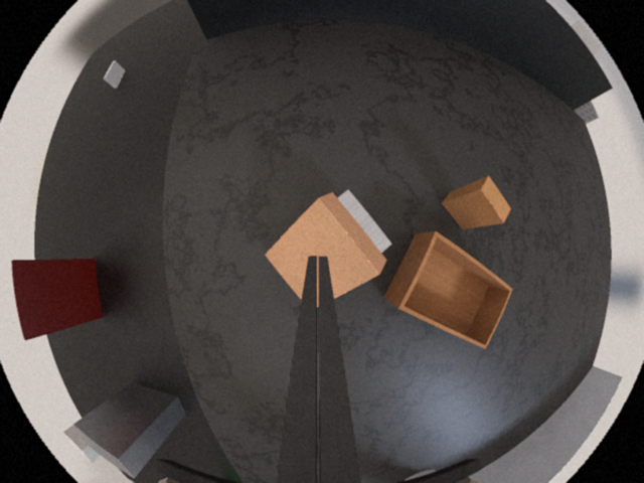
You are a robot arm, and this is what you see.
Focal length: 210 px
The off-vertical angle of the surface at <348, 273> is 51 deg.
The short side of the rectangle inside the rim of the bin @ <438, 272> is 3.0 inches.
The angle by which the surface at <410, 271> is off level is 90 deg.
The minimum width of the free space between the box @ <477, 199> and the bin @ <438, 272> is 1.7 inches.
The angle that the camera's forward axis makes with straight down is 2 deg.
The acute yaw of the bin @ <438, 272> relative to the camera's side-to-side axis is 28 deg.
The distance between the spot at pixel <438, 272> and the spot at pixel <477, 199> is 4.0 inches.
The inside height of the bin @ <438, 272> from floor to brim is 1.7 inches.
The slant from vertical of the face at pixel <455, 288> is 90 deg.
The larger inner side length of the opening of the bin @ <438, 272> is 5.6 inches.
